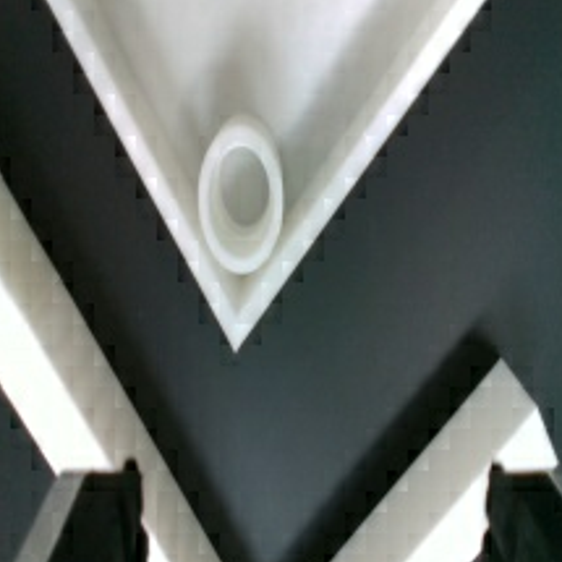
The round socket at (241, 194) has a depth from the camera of 18.3 centimetres.
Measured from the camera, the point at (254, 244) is 16.7 centimetres away.
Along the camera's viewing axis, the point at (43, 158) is 18.0 centimetres out.
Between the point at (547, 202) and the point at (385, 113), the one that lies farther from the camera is the point at (547, 202).
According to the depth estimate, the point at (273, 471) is 20.9 centimetres from the camera.
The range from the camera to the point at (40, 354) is 17.0 centimetres.
